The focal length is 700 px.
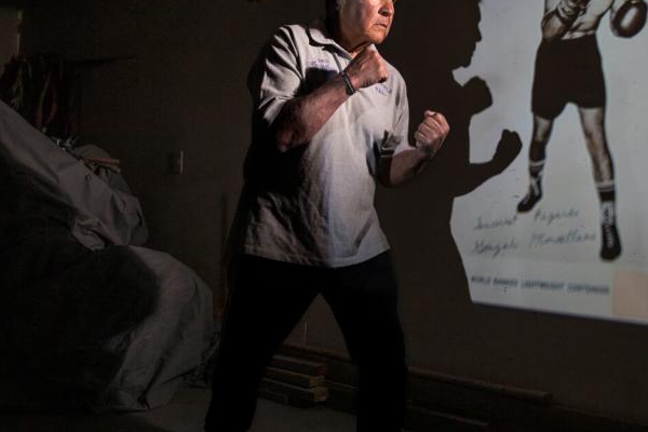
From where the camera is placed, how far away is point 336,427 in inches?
113

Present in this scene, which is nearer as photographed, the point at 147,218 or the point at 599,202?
the point at 599,202

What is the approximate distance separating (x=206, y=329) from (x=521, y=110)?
5.67 feet

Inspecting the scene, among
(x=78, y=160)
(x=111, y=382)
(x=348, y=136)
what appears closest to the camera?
(x=348, y=136)

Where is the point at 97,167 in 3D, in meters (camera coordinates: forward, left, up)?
(4.23, 1.31, 0.29)

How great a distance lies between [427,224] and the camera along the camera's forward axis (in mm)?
2972

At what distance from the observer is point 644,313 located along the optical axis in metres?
2.36

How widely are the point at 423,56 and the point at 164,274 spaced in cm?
148

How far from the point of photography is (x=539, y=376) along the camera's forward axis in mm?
2641

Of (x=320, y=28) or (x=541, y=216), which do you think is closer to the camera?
(x=320, y=28)

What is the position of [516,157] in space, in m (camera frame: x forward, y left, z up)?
(2.70, -0.76, 0.23)

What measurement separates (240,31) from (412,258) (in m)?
1.68

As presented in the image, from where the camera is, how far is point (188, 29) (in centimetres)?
419

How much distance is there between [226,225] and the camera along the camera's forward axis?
3935mm

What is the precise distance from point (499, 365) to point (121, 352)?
150 centimetres

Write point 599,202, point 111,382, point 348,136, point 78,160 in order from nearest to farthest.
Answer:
point 348,136 → point 599,202 → point 111,382 → point 78,160

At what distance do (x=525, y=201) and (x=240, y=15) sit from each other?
2.00 m

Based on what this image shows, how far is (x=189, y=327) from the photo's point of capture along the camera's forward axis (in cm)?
321

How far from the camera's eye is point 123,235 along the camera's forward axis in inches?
157

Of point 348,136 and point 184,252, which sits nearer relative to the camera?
point 348,136

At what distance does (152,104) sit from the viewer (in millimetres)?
4449

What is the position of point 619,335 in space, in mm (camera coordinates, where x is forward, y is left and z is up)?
(2425, -1046, -425)

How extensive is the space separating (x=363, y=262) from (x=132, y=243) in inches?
91.3
